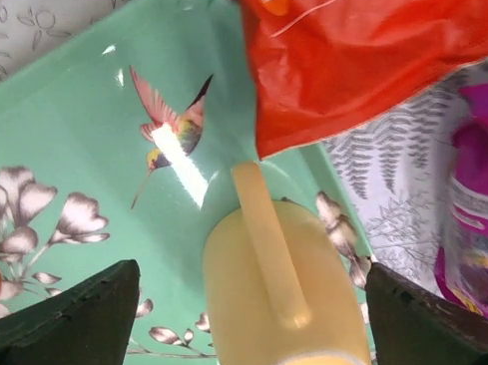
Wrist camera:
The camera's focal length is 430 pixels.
[request] Determine which of the mug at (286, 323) and the orange bag at (360, 34) is farther from the gripper's fingertips and name it.
[reply] the orange bag
[request] If the goal is to move the gripper away from the tray at (22, 174), is the correct sideways direction left or right?
[reply] right
[request] In image coordinates, must the tray at (22, 174) move up or down to reach the mug?
[reply] down
[request] i'm wondering: would 18 cm forward take the fingertips past the tray at (22, 174)? True or false?
[reply] true
